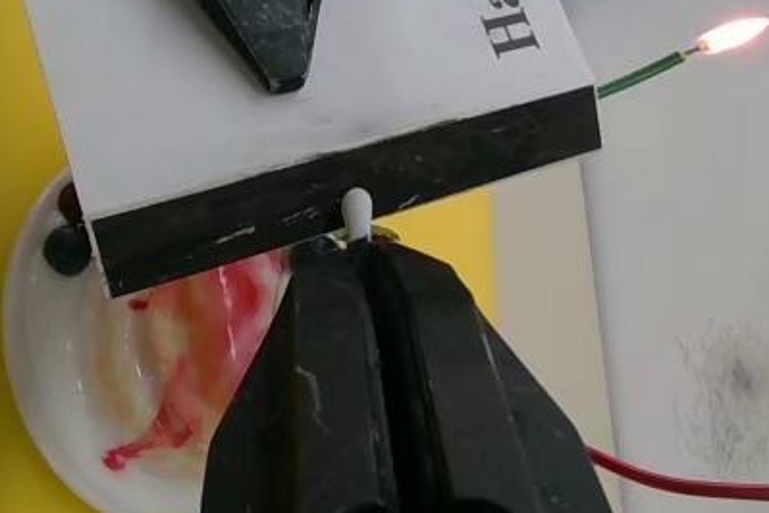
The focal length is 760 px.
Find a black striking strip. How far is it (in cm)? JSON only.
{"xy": [166, 242], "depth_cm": 10.8}
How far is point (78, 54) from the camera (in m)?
0.11
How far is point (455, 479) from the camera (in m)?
0.06
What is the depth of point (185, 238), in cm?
10.9
